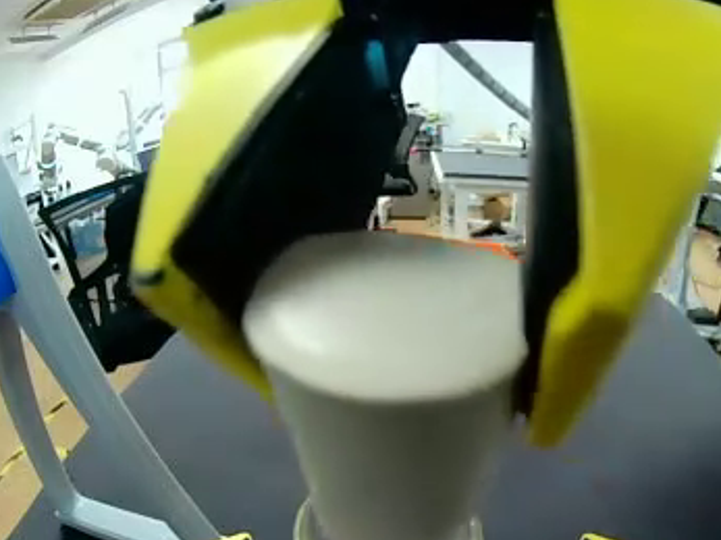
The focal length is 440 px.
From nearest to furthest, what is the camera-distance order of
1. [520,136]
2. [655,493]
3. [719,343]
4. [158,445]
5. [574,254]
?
[574,254] < [655,493] < [158,445] < [719,343] < [520,136]

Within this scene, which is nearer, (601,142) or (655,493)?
(601,142)

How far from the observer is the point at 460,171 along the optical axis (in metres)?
1.732

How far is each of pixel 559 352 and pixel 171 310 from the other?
0.212ft

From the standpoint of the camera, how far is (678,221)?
0.202 ft

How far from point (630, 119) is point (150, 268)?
3.47 inches

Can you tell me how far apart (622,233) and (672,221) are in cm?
1.1

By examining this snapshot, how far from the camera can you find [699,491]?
0.779 ft

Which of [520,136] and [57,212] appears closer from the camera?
[57,212]

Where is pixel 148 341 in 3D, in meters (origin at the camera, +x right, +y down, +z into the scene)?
(-0.614, 0.173, 1.160)

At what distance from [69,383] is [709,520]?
423 millimetres

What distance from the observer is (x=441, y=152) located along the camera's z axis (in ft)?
7.646

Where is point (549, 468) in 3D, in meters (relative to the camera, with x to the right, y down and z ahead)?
(0.144, 0.147, 0.288)

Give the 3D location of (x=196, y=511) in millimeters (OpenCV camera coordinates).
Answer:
(-105, 139, 226)

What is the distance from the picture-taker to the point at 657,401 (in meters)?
0.345

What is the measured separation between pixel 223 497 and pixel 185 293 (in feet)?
0.923

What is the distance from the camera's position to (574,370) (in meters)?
0.060

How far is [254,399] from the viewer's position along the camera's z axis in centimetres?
39.9

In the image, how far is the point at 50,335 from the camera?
17.2 centimetres

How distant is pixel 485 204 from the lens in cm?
368.2

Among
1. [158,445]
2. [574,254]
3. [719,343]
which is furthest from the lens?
[719,343]

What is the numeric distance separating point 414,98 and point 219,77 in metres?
5.086

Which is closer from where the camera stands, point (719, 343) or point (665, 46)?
point (665, 46)
